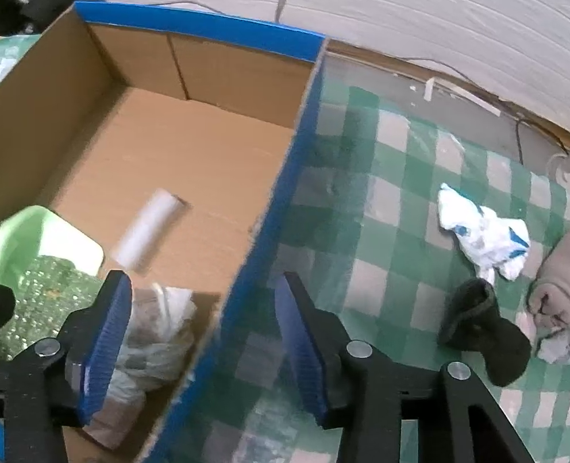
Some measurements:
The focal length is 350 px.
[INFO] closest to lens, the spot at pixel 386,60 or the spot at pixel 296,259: The spot at pixel 296,259
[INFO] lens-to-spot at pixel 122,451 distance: 19.9 cm
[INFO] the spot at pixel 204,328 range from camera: 24.8 cm
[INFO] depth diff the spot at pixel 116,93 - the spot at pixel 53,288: 8.7 cm
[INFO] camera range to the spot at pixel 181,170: 29.1 cm
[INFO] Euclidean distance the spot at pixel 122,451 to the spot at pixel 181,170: 23.3 cm
